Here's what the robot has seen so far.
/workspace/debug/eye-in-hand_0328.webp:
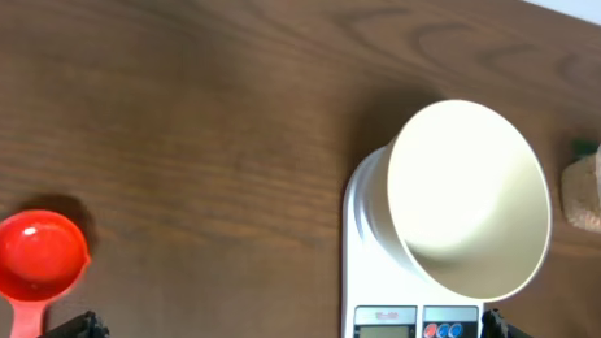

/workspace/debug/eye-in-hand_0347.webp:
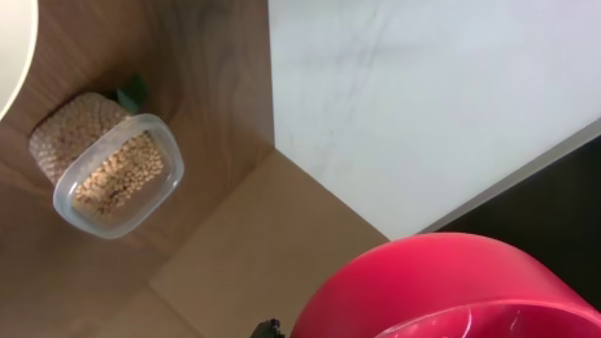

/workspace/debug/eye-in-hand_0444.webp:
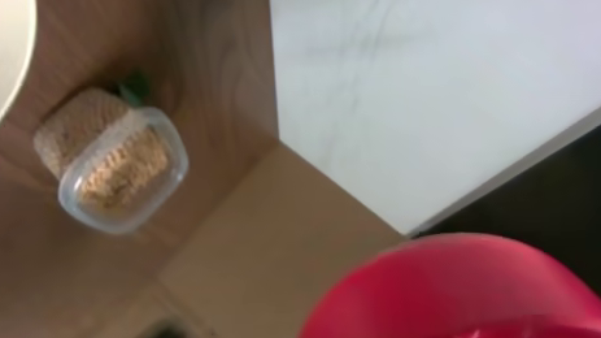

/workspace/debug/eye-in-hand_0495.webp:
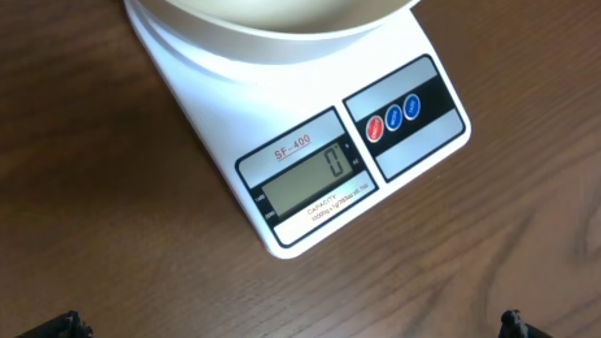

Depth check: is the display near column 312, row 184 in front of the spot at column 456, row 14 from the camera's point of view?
Yes
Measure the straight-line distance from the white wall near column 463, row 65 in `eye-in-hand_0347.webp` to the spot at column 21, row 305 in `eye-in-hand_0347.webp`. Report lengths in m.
0.61m
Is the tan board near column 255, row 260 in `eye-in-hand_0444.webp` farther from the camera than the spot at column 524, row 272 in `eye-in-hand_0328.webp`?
Yes
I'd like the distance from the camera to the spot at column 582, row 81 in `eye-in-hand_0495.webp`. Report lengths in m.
0.32m
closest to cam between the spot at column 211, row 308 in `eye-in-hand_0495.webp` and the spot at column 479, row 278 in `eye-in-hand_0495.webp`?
The spot at column 211, row 308 in `eye-in-hand_0495.webp`
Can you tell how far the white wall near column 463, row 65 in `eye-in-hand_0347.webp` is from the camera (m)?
0.40m
